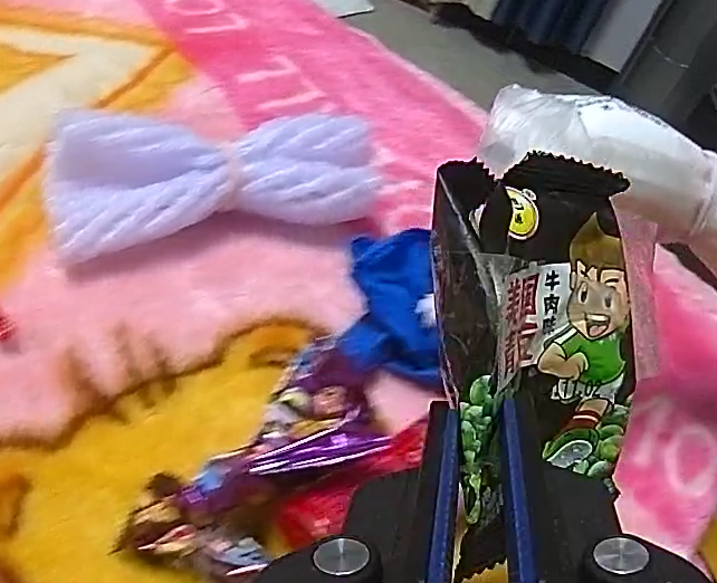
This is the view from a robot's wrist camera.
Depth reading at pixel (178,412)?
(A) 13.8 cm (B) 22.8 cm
B
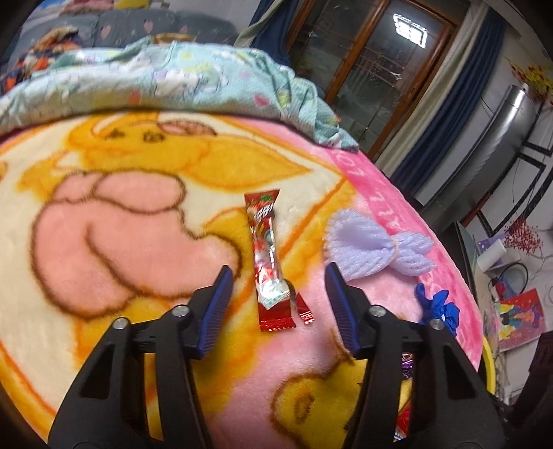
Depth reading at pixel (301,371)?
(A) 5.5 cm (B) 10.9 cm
B
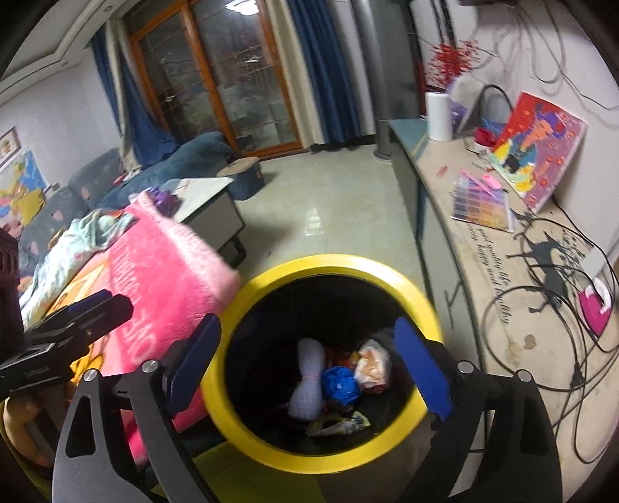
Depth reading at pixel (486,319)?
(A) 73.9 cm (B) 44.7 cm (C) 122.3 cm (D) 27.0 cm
D
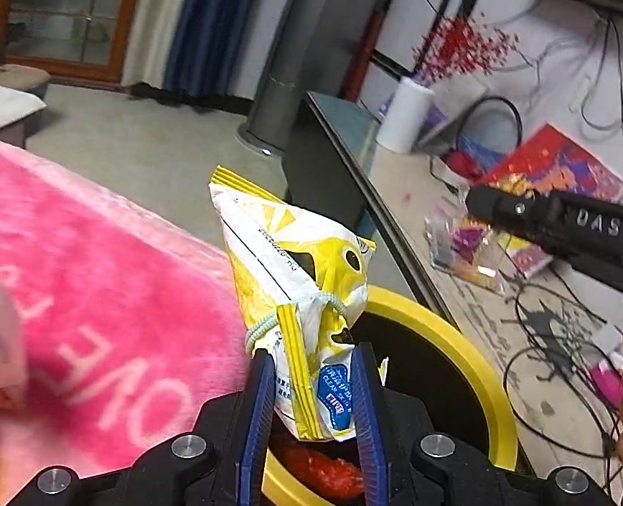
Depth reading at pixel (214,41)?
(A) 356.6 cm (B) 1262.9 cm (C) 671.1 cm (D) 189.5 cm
D
